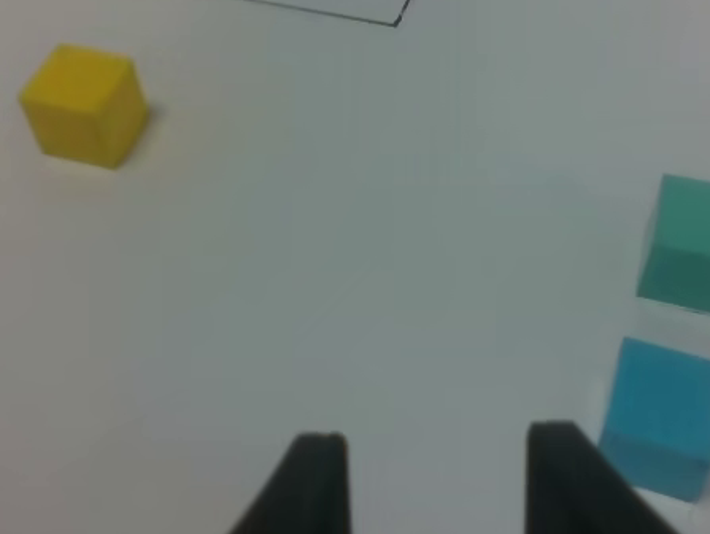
How far off is the spot at pixel (18, 398) from the blue cube @ (663, 415)? [inches] Roughly is fine. Around 10 inches.
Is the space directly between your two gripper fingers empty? Yes, there is nothing held between the fingers.
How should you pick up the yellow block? Open your jaws around two opposite sides of it, lower them over it, and close gently before lifting.
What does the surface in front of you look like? It is a plain, smooth, pale grey or whitish surface with some thin black lines at the top edge of the view.
Tell me the distance from the viewpoint to the blue cube @ (663, 415). [inches] Roughly is fine. Around 13 inches.
